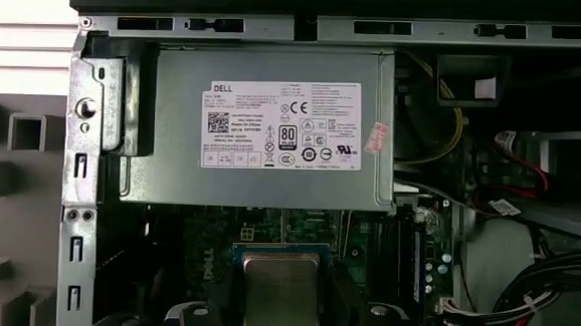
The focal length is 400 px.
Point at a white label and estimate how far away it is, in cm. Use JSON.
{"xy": [259, 130], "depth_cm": 19.5}
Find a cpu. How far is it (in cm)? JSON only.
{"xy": [280, 291], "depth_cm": 14.9}
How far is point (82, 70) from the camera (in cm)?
18.5
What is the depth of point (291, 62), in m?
0.196
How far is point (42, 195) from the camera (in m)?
0.349
